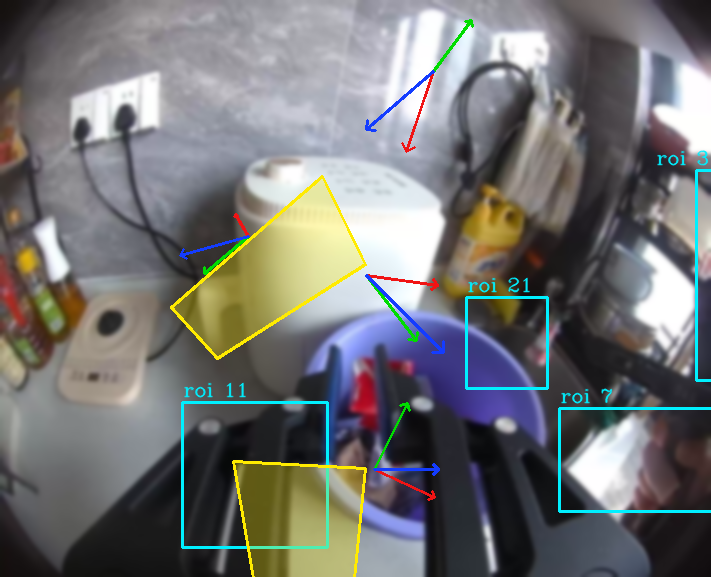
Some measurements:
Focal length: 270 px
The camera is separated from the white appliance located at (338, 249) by 0.205m.
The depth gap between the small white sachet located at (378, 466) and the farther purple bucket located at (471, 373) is 0.075m.
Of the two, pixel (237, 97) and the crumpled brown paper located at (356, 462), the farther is pixel (237, 97).
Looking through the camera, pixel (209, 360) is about 0.350m away.
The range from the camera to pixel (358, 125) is 0.364m.
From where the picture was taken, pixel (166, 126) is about 0.269m away.
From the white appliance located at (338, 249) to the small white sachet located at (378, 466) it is 0.170m.
